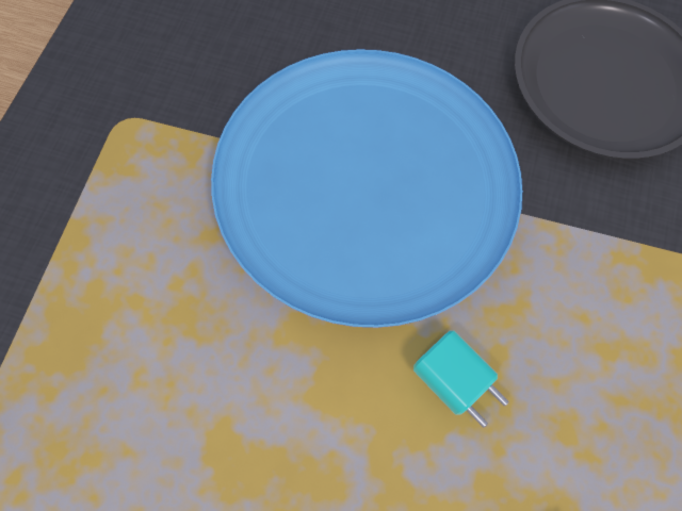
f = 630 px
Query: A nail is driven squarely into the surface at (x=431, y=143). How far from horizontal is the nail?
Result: approximately 90 degrees
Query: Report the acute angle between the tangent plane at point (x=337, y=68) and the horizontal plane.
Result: approximately 24 degrees
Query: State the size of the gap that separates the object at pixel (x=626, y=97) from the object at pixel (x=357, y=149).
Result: approximately 2.8 centimeters
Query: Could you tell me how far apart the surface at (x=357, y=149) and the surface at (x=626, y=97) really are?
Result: approximately 21.3 centimeters
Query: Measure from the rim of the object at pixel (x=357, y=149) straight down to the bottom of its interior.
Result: approximately 1.2 centimeters
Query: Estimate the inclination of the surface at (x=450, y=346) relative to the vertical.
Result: approximately 89 degrees
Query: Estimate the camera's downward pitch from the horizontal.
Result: approximately 69 degrees
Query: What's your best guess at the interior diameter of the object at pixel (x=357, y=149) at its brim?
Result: approximately 21.2 centimeters
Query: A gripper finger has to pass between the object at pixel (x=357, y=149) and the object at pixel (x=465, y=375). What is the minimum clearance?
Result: approximately 1.3 centimeters
